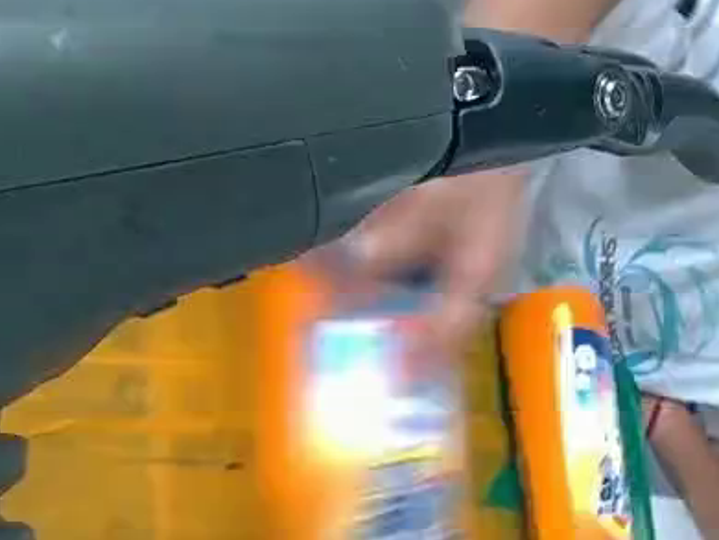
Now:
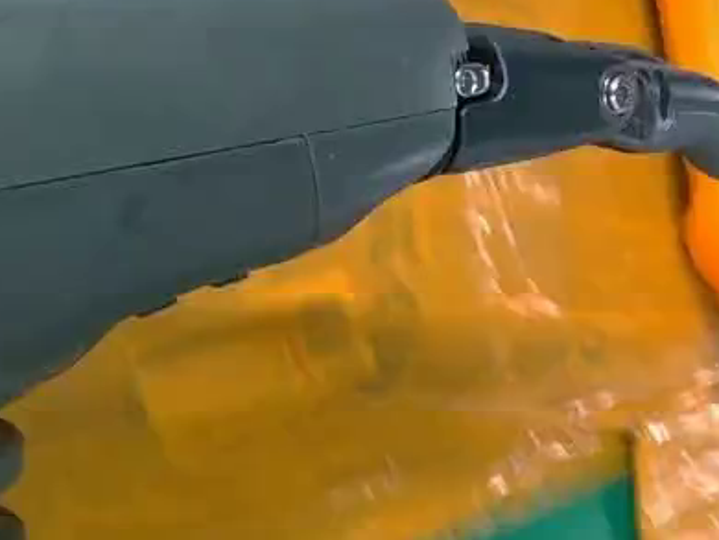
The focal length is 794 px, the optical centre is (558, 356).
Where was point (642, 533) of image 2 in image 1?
out of view
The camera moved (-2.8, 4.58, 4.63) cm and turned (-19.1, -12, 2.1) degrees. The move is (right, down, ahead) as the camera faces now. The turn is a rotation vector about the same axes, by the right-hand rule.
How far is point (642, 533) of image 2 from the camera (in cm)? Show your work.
Match in image 1: out of view, so can't triangulate
Depth by eye ≈ 36.9 cm
